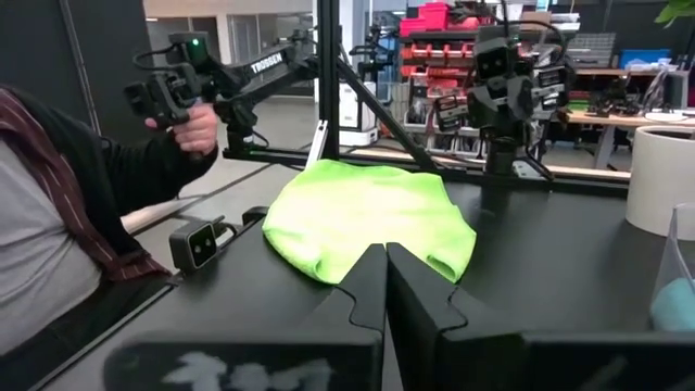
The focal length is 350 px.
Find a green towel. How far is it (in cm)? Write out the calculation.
Location: (369, 218)
Edges: (268, 214), (474, 239)
Span in pixels = √((474 − 268)² + (239 − 214)²) = 208 px
Physical span ≈ 29.6 cm
Depth = focal length × physical span ÷ span in pixels = 350 × 29.6 ÷ 208 = 49.8 cm
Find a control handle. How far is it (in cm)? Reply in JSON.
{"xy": [197, 156], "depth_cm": 64.8}
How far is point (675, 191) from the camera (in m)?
0.46
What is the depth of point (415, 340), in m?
0.07
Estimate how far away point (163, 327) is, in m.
0.32
